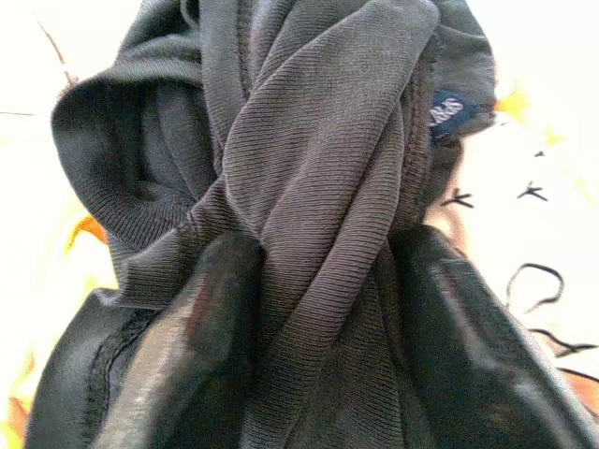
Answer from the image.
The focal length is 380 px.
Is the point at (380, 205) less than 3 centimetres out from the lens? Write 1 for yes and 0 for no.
0
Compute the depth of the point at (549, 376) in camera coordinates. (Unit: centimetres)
About 5.3 centimetres.
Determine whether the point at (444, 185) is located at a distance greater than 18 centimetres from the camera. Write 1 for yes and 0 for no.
0
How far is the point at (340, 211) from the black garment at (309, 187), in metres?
About 0.009 metres.
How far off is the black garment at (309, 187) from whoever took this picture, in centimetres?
About 8.2 centimetres.
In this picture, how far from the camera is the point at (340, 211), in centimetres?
About 8.0 centimetres.
